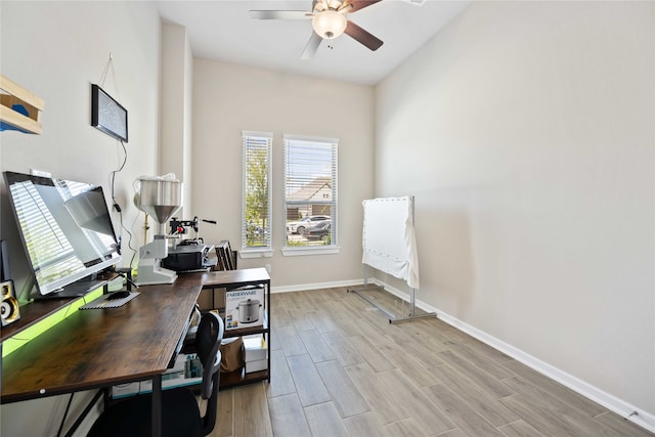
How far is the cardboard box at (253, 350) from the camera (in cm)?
207.0
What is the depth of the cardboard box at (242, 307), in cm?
199.1
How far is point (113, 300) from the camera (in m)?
1.358
